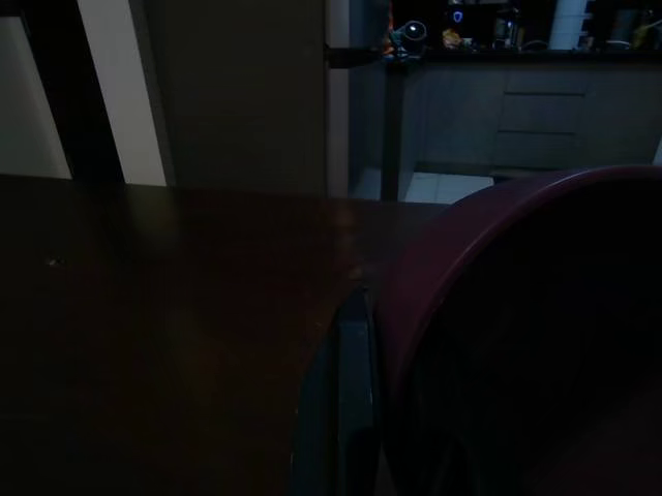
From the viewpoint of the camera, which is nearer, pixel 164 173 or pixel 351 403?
pixel 351 403

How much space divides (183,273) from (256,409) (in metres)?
0.194

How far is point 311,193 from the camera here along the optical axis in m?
1.051

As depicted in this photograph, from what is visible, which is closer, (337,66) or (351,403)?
(351,403)

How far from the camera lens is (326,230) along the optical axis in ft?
1.597

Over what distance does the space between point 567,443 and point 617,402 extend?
0.020 metres

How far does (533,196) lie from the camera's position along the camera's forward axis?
0.068m

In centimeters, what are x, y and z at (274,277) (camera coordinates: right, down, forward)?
(-5.2, 3.1, 39.7)

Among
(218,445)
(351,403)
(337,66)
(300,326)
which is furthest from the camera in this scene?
(337,66)

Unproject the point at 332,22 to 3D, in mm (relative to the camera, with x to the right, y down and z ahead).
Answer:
(6, -480, 900)

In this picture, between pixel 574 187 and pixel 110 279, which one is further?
pixel 110 279

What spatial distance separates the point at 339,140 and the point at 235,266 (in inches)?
25.00

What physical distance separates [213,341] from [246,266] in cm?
11.5

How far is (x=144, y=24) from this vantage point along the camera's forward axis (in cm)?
99.3

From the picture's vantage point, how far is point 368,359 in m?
0.073

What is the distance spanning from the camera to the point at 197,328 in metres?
0.332

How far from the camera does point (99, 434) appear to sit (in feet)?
0.816

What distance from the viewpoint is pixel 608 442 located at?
131 mm

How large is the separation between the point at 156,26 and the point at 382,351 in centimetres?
113.9

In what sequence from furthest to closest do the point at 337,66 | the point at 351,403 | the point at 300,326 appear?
the point at 337,66, the point at 300,326, the point at 351,403

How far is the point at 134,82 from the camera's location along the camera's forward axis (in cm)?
103.6

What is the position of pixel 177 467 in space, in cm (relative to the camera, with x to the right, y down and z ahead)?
(-8.2, 12.0, 22.7)
